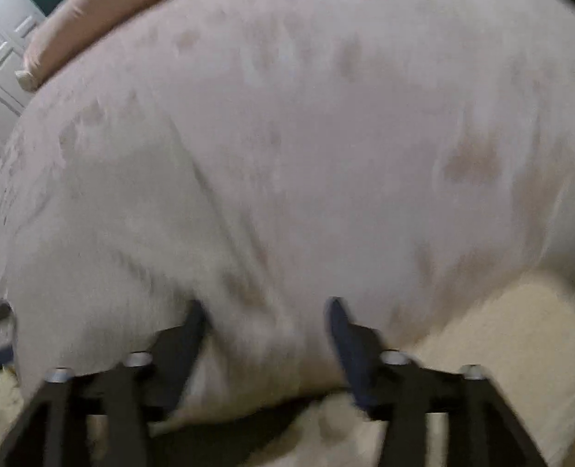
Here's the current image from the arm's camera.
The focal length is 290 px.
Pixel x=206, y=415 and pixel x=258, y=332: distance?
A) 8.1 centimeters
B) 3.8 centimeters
A
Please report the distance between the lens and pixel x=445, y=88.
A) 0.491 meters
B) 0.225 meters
B
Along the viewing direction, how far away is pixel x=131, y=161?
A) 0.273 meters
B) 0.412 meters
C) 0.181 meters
A
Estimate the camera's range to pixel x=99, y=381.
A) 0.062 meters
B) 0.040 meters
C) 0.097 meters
A
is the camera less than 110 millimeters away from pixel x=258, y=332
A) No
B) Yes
A
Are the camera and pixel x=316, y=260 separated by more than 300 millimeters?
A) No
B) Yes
A
